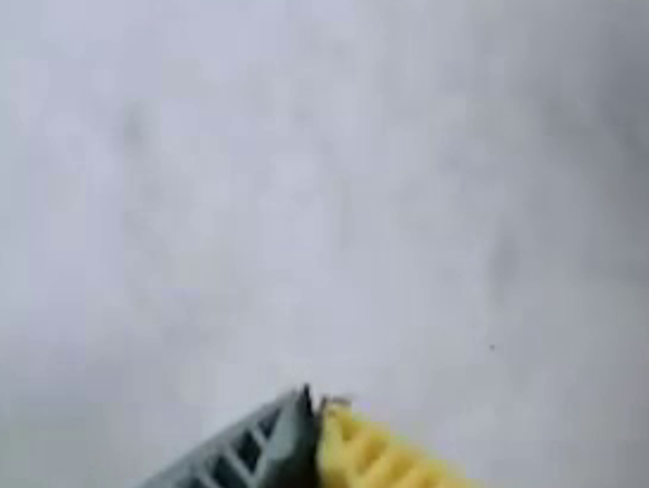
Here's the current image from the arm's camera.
depth from camera for the spot at pixel (217, 155)
Measure in cm. Answer: 20.8 centimeters.
depth from camera for the spot at pixel (350, 372)
Measure in cm. Answer: 18.9 centimeters.
depth from camera for the spot at pixel (619, 217)
Measure in cm. Answer: 19.7 centimeters.
depth from camera for the spot at pixel (36, 255)
Measure in cm. Answer: 20.2 centimeters.
depth from camera for the spot at pixel (334, 220)
Measure in cm. Answer: 20.1 centimeters.
depth from camera for the spot at pixel (609, 460)
Measure in cm. Answer: 18.1 centimeters.
How far away from the viewer does the spot at pixel (324, 208) sit? Measure in cm. Answer: The camera is 20.2 centimeters from the spot at pixel (324, 208).
